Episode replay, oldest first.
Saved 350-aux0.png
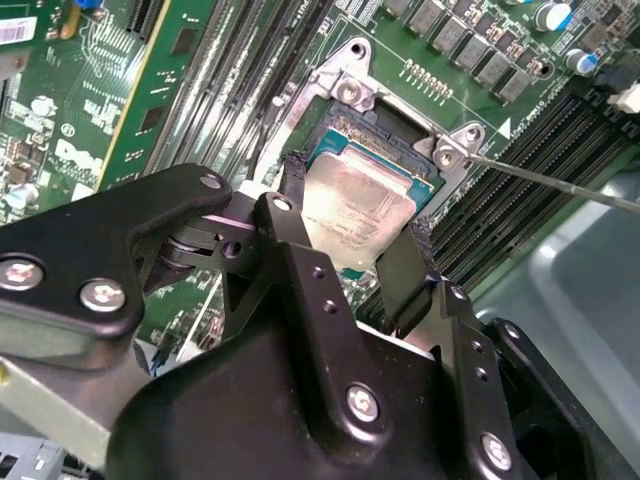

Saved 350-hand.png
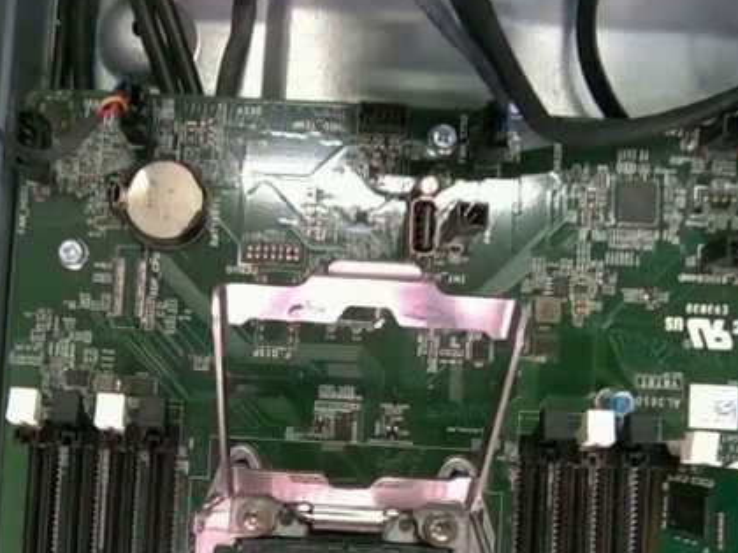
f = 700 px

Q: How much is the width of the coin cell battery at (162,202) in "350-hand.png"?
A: 2.1 centimetres.
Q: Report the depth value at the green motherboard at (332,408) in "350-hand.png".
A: 18.0 centimetres.
